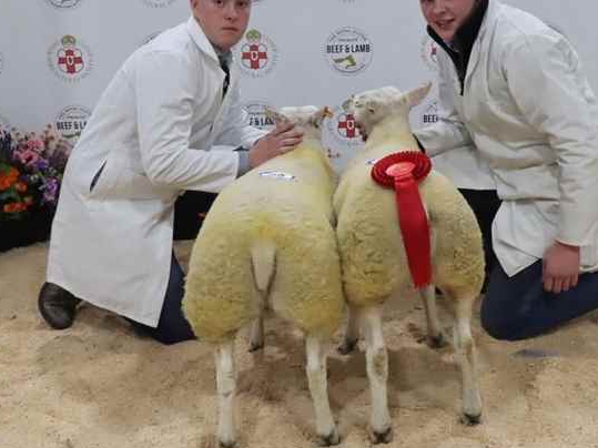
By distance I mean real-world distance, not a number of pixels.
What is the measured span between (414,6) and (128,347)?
2434 mm

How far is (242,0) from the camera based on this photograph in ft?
9.63

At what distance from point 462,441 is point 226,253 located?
0.91 metres

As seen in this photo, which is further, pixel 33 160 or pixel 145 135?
pixel 33 160

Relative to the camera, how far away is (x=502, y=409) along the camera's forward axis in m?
2.43

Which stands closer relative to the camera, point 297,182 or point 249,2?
point 297,182

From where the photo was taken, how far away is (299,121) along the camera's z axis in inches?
109

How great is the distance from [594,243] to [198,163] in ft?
4.91

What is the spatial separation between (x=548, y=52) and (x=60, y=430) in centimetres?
207

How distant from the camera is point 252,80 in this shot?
442 centimetres

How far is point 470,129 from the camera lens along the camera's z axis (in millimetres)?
2988

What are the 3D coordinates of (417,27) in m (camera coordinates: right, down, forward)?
(0.67, -1.12, 4.22)

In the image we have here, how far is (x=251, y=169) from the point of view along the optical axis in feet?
9.41

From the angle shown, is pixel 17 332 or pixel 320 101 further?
pixel 320 101

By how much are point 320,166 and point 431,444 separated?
989 mm

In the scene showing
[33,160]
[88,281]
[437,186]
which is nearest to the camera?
[437,186]

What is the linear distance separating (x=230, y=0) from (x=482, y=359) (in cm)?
167

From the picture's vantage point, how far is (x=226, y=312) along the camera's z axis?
7.05 ft

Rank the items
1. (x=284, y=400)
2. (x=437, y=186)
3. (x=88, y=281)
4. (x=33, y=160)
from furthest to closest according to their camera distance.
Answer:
(x=33, y=160) > (x=88, y=281) > (x=284, y=400) > (x=437, y=186)

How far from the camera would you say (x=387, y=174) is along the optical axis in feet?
6.90

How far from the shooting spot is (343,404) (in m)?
2.53

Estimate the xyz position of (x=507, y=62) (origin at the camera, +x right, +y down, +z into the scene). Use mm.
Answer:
(733, -568, 2597)

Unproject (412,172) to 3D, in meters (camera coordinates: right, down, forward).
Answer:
(0.32, -0.15, 2.13)
